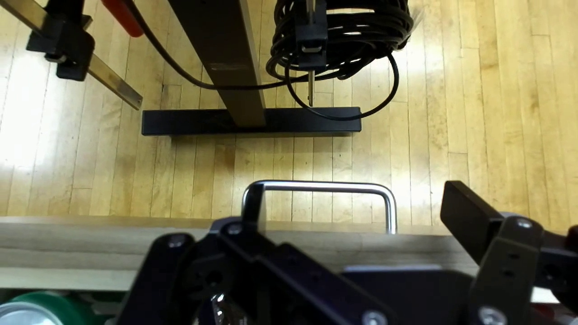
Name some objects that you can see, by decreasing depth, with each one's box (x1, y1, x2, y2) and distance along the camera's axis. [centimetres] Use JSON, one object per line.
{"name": "black metal stand", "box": [142, 107, 361, 136], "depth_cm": 91.7}
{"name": "black coiled cable", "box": [123, 0, 414, 121], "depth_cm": 30.0}
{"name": "black bar clamp", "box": [26, 0, 95, 81], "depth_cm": 25.6}
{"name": "black bar clamp", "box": [295, 0, 328, 73], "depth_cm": 23.3}

